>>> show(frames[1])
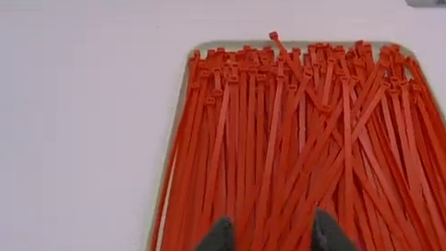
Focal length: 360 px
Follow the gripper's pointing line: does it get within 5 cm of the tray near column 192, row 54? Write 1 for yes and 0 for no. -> 0
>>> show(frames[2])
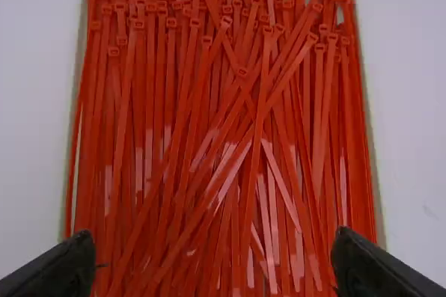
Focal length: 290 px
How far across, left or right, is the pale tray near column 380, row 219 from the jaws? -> right: 14.3 cm
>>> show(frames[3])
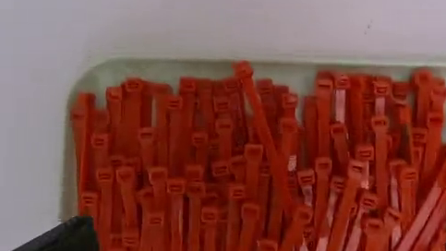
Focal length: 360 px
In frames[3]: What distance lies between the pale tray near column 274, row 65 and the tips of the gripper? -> around 12.6 cm
